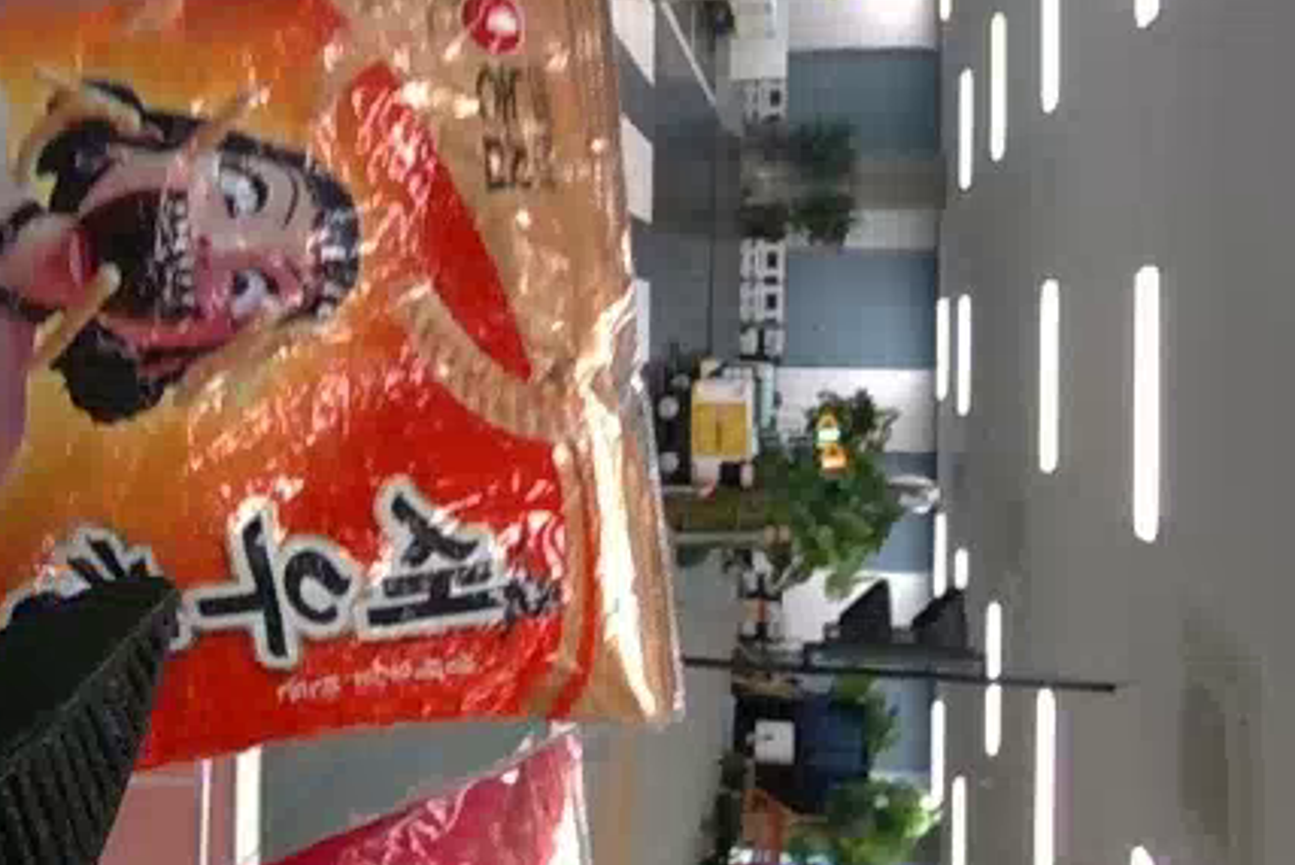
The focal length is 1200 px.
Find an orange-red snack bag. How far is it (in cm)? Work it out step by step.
Location: (228, 295)
Edges: (108, 11), (175, 758)
Apparent size = √((175 − 108)² + (758 − 11)²) = 750 px
True size ≈ 13.9 cm
Distance = focal length × true size / apparent size = 1200 × 13.9 / 750 = 22.2 cm
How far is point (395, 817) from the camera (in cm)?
23.2
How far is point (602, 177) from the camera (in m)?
0.249
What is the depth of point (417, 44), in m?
0.236
